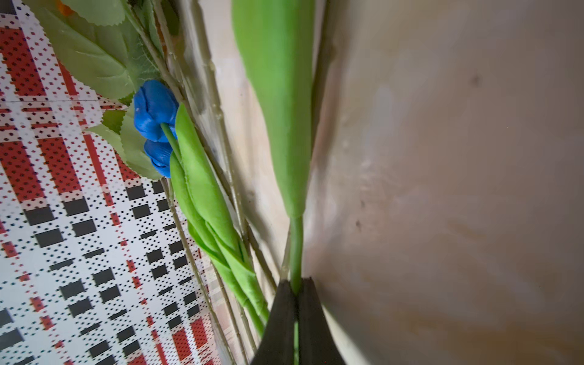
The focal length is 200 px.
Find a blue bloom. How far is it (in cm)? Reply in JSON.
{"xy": [155, 102], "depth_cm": 14.4}
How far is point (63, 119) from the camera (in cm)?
27.0
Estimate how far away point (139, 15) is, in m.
0.149
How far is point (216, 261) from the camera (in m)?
0.141
